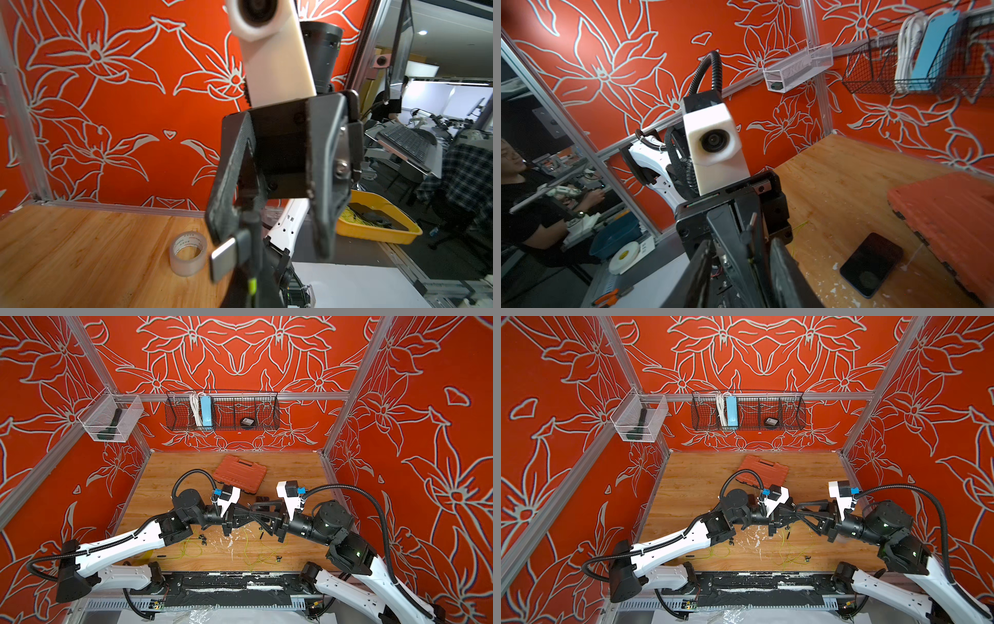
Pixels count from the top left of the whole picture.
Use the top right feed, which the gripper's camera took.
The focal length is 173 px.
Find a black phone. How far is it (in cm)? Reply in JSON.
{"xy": [872, 264], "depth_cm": 40.9}
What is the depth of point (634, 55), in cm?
58.3
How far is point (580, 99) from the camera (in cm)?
56.8
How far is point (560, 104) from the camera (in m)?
0.554
